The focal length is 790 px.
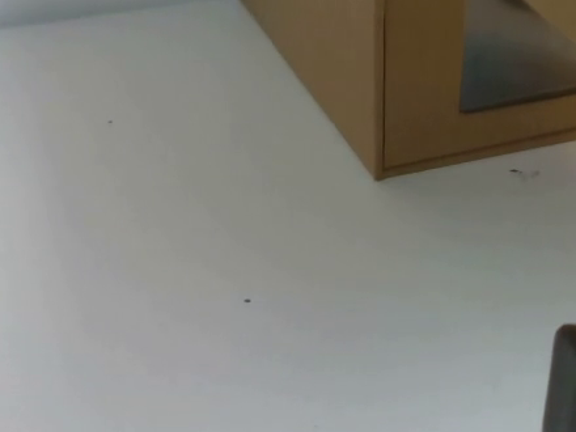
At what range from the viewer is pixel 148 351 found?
0.30m

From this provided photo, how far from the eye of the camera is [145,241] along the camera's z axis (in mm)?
358

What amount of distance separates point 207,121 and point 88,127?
0.07m

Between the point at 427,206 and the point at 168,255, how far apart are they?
125 mm

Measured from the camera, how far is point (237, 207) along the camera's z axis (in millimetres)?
378

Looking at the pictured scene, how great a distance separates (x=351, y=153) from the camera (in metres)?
0.42

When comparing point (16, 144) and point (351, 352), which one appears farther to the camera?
point (16, 144)

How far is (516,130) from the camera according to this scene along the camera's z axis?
0.41 m

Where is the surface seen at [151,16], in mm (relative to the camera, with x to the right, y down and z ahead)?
(-101, -148, 591)

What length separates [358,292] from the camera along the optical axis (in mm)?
324

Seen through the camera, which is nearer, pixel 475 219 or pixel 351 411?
pixel 351 411

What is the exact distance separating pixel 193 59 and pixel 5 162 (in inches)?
6.11

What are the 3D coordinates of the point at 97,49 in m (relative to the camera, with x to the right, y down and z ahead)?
(-0.130, -0.114, 0.546)

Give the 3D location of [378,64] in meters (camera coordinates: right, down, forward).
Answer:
(0.042, -0.069, 0.361)

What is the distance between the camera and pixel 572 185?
1.277ft

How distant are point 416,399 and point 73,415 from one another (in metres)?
0.12

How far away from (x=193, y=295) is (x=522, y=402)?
0.442 feet

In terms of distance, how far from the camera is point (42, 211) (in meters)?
0.38

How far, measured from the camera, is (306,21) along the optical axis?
1.439 feet

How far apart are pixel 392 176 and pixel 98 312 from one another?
0.529ft

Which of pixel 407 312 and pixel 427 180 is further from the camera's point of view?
pixel 427 180
